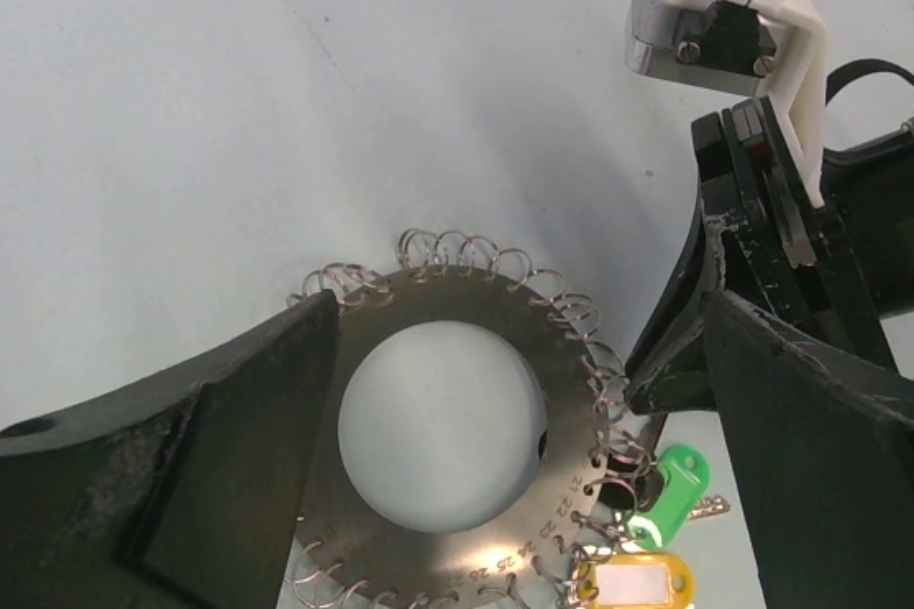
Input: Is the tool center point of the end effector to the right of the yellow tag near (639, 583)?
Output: no
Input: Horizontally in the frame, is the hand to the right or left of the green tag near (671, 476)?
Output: left
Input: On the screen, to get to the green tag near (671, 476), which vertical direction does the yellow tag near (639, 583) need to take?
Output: up
